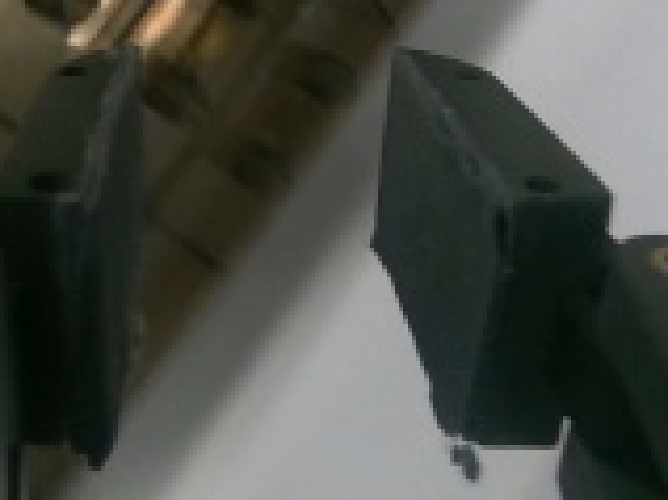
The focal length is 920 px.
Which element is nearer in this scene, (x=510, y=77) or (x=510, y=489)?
(x=510, y=489)

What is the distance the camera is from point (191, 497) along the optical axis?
19.7 centimetres

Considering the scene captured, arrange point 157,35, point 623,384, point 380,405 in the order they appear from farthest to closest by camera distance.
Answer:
point 380,405, point 157,35, point 623,384

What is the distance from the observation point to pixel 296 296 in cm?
20.5

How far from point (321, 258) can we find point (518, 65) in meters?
0.06

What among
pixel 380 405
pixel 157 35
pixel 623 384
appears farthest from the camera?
pixel 380 405

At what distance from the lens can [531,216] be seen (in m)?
0.08

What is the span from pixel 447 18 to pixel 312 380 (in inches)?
3.49

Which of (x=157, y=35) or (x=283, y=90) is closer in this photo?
(x=157, y=35)

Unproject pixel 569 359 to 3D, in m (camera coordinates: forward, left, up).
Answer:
(0.086, -0.020, -0.010)

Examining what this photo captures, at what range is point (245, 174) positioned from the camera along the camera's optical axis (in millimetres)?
199

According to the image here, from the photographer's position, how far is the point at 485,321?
86 mm

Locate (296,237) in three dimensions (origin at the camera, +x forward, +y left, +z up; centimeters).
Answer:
(21.1, 0.9, 0.3)

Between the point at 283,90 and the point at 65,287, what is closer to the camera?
the point at 65,287

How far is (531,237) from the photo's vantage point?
0.269ft

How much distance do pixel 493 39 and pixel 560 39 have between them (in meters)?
0.01

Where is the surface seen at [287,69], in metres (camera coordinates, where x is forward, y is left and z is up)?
(0.194, 0.010, 0.039)

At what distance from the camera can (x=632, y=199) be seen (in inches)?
7.11

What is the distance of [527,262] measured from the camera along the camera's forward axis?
0.08 m

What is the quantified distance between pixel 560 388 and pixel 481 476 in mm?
90

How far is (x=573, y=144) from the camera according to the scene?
0.19 meters

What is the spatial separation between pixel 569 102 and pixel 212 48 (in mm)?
74

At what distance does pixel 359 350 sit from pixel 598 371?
11.5cm
